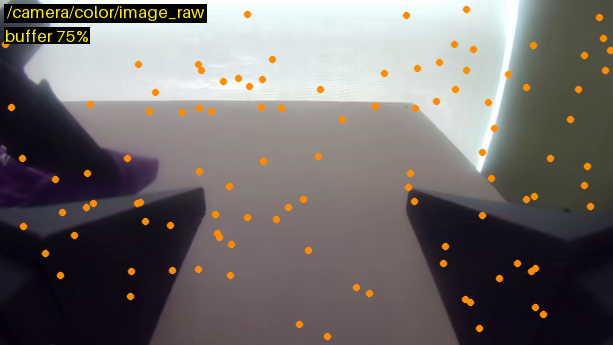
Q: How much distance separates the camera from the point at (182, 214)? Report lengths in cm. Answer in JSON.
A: {"result_cm": 9.3}
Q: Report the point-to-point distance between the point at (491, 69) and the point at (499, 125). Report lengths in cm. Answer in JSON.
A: {"result_cm": 15.6}
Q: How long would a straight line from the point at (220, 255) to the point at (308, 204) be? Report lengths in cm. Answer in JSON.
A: {"result_cm": 10.3}
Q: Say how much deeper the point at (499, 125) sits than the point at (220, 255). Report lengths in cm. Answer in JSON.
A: {"result_cm": 49.2}
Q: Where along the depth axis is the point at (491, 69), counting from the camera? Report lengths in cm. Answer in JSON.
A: {"result_cm": 67.8}
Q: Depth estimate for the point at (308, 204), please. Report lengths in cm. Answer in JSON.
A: {"result_cm": 32.1}
